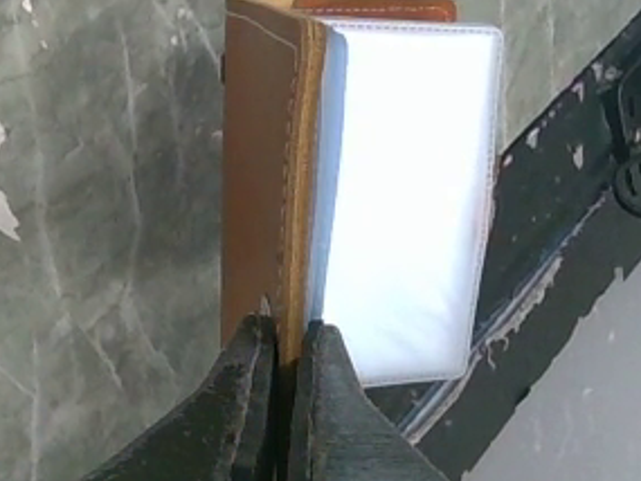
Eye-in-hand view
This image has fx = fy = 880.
Comparing pixel column 147, row 297 and pixel column 547, row 401, the more distant object is pixel column 547, row 401.
The photo places pixel column 142, row 156 at a depth of 25.5 centimetres.
Relative to the camera, pixel column 59, row 75 sits at a depth of 23.3 centimetres.
The distance between the lens and pixel column 257, row 327 is 13.5 centimetres.
Of the two, pixel column 354, row 104 and pixel column 70, row 118, the one nearest the camera is pixel column 354, row 104.
